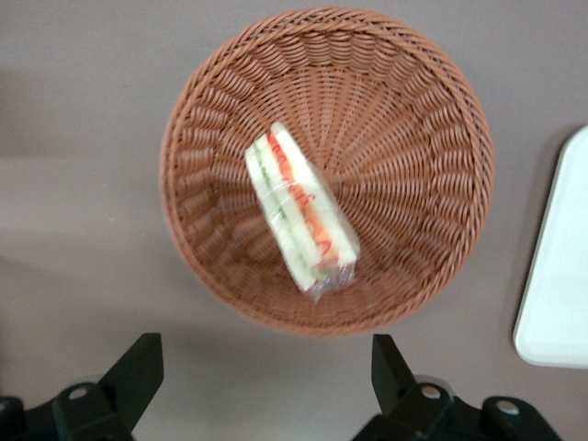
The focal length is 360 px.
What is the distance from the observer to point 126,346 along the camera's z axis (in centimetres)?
43.5

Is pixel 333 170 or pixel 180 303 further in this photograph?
pixel 180 303

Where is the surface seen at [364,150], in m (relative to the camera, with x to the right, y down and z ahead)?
(0.064, -0.072, 0.339)

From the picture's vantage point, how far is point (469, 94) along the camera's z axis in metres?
0.283

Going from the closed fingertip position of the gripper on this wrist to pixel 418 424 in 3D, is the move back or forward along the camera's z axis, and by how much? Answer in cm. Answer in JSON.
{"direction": "back", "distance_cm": 7.5}

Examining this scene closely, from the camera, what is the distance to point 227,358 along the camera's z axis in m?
0.433

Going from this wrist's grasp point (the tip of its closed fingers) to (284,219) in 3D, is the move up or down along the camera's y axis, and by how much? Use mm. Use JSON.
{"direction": "up", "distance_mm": 57}

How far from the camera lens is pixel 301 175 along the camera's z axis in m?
0.287

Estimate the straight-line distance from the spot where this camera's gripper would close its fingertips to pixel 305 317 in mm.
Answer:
204

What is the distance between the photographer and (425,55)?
0.274 meters

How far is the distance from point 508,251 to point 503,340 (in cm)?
11.0

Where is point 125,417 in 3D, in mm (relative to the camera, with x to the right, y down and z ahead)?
(-56, 63, 116)

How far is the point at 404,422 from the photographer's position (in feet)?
0.288

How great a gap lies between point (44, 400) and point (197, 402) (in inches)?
7.98

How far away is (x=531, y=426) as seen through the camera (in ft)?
0.291

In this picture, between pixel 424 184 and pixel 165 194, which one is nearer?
pixel 165 194

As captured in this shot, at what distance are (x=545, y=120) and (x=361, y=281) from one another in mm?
237

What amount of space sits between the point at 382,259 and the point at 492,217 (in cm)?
12.3

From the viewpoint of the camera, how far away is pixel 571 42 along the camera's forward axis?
32.2 cm

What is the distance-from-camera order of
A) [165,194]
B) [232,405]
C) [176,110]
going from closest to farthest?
[176,110] < [165,194] < [232,405]

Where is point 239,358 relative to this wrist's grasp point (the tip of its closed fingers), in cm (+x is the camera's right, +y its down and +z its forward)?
(-5.7, 11.0, 26.9)

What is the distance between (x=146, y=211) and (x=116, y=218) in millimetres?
36

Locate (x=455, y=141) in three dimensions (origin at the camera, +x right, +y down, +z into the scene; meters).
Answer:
(0.139, -0.074, 0.312)

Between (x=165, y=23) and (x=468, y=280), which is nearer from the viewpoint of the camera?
(x=165, y=23)

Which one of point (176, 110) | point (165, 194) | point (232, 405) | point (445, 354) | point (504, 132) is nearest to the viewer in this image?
point (176, 110)

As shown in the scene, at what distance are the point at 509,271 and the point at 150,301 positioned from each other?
406mm

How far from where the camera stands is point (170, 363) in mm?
439
